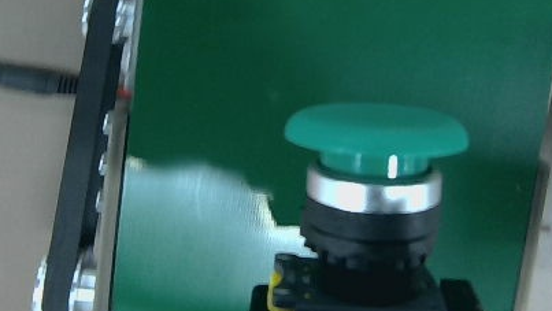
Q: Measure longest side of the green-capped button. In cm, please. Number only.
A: 4.3
